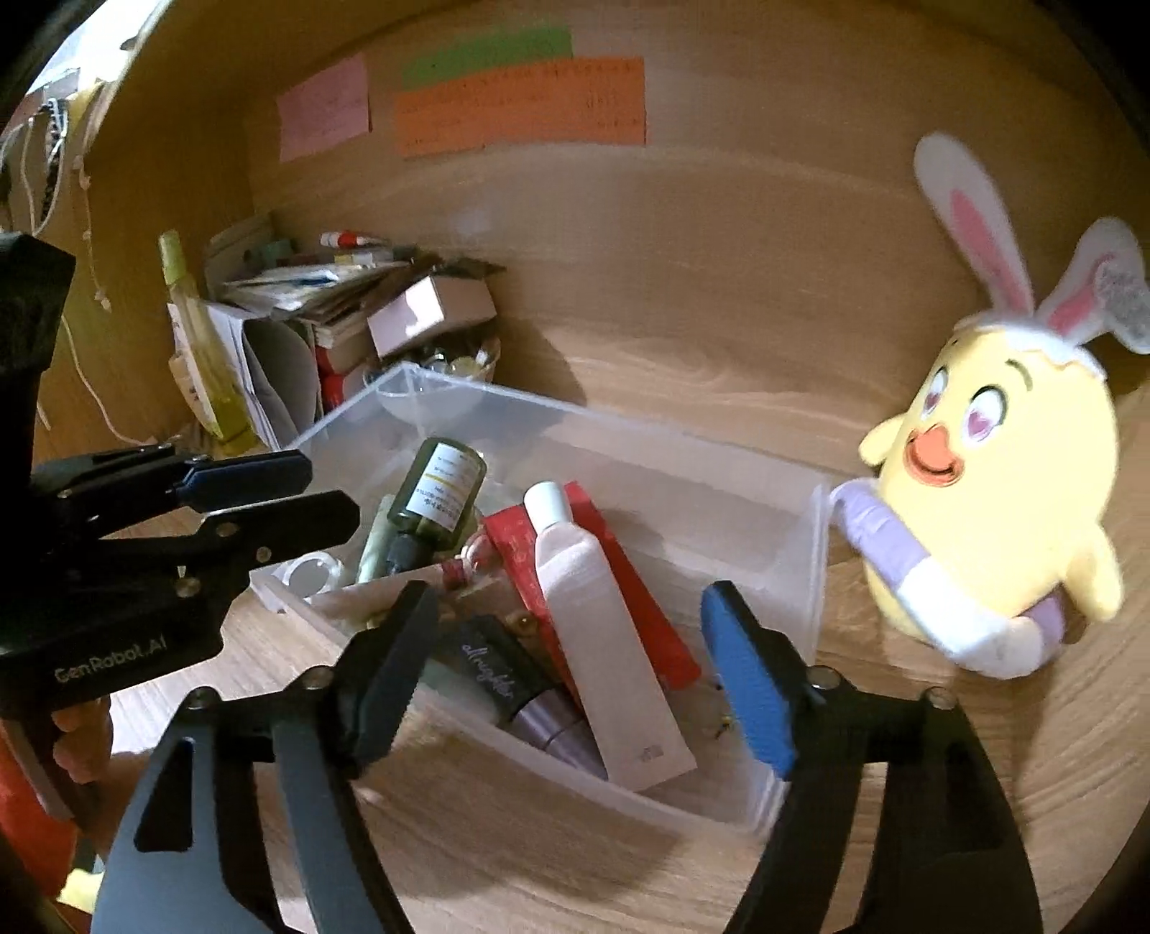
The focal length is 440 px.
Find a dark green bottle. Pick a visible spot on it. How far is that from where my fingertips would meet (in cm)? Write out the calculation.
Where the fingertips would meet: pixel (570, 599), depth ~ 12.9 cm
Dark green bottle: pixel (429, 514), depth ~ 21.4 cm
Forward = object depth - fingertip depth = 21.4 - 12.9 = 8.5 cm
Right of the fingertips ~ -6.9 cm
Down from the fingertips ~ -1.8 cm
Straight-line distance = sqrt(forward**2 + right**2 + down**2) = sqrt(8.5**2 + (-6.9)**2 + (-1.8)**2) = 11.1 cm
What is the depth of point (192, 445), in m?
0.33
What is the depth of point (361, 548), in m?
0.25
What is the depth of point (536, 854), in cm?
12.8
